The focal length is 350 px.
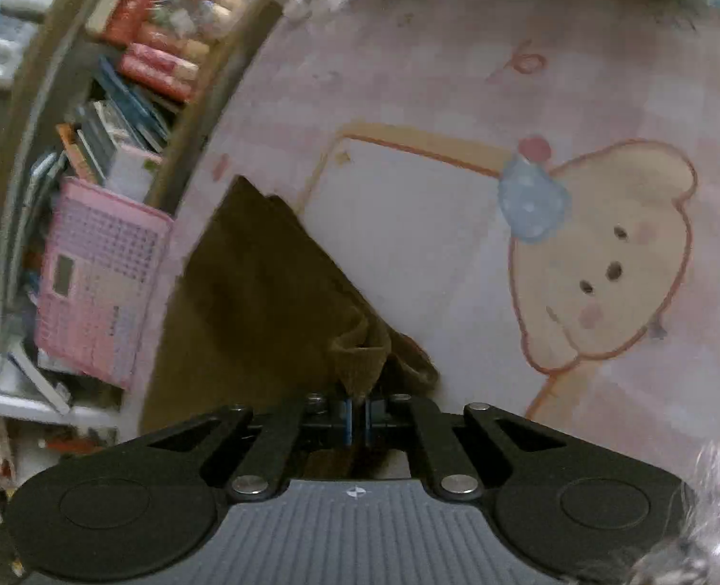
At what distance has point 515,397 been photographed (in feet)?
0.390

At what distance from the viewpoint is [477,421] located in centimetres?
7.8

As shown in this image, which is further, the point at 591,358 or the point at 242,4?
the point at 242,4

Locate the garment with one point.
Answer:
(251, 302)

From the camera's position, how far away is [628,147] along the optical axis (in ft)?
0.326

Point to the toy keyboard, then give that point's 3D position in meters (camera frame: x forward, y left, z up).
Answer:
(99, 283), at (0.458, 0.416, 0.015)

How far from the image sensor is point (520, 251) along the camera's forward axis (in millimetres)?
129

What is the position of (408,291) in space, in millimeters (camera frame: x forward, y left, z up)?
(164, -23, 0)

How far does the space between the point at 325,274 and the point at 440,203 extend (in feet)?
0.255

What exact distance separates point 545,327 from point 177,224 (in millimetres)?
503

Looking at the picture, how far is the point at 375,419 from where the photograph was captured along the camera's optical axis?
0.317 feet

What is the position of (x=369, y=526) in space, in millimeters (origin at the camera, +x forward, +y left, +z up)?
(46, -2, -36)

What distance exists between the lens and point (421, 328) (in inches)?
6.12

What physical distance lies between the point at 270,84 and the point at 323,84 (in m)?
0.132

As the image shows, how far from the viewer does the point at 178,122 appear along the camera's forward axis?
0.484m

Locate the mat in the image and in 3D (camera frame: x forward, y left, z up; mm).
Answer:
(413, 73), at (190, -34, 136)

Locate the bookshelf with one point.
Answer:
(102, 96)

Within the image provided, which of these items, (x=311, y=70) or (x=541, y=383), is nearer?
(x=541, y=383)

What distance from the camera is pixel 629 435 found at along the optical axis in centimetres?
8.6

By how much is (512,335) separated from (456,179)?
7.7cm

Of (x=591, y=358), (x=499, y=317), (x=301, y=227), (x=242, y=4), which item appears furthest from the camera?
(x=242, y=4)
